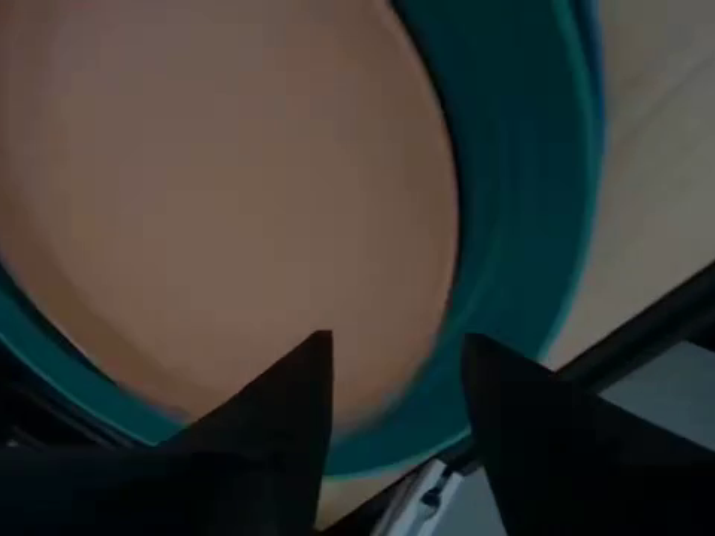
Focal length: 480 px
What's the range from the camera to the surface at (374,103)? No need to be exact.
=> 0.16 m.
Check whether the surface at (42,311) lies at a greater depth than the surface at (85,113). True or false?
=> True.
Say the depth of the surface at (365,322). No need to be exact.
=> 0.20 m.
